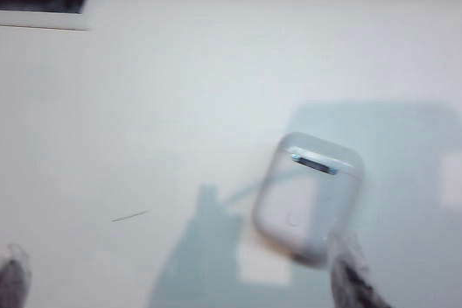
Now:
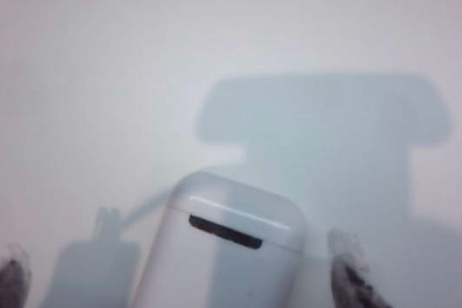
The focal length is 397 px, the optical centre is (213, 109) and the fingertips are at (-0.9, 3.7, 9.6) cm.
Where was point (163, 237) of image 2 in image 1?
[275, 166]
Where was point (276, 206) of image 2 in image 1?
[346, 154]
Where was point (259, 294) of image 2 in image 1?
[335, 199]
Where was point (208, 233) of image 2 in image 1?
[304, 165]
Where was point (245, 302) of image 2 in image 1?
[326, 203]
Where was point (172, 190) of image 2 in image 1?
[279, 142]
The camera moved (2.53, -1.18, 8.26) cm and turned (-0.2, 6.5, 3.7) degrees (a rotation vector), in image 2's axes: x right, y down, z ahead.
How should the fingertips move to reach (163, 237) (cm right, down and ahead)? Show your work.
Same point in image 1: (275, 166)
Lens distortion: small
Corrected for the turn = (275, 166) rotated by (0.2, -6.5, -3.7) degrees = (233, 161)
Disparity in y = 161 - 237 = -76 px
Pixels from centre = 161 - 109 = 52 px
Depth = (focal length * move down - pixels from centre * move ahead) / disparity = (397 * (-1.18) - 52 * 8.26) / (-76) = (-468.46 - 429.52) / (-76) = -897.98 / (-76) = 11.8 cm
Right of the camera = (x - centre x) * depth / focal length = (163 - 213) * 11.8 / 397 = -1.5 cm
Down from the camera = (y - centre y) * depth / focal length = (237 - 109) * 11.8 / 397 = 3.8 cm
Offset = (right, down, depth) - fingertips = (-1.5, 3.8, 11.8) - (-0.9, 3.7, 9.6) = (-0.6, 0.1, 2.2) cm
Would the fingertips close on that exact spot? no
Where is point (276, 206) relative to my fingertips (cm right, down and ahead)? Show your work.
Same point in image 1: (346, 154)
Lens distortion: small
Corrected for the turn = (346, 154) rotated by (0.2, -6.5, -3.7) degrees = (300, 144)
Disparity in y = 144 - 206 = -62 px
Pixels from centre = 144 - 109 = 35 px
Depth = (focal length * move down - pixels from centre * move ahead) / disparity = (397 * (-1.18) - 35 * 8.26) / (-62) = (-468.46 - 289.1) / (-62) = -757.56 / (-62) = 12.2 cm
Right of the camera = (x - centre x) * depth / focal length = (276 - 213) * 12.2 / 397 = 1.9 cm
Down from the camera = (y - centre y) * depth / focal length = (206 - 109) * 12.2 / 397 = 3.0 cm
Offset = (right, down, depth) - fingertips = (1.9, 3.0, 12.2) - (-0.9, 3.7, 9.6) = (2.8, -0.7, 2.6) cm
Would the fingertips close on that exact spot? no
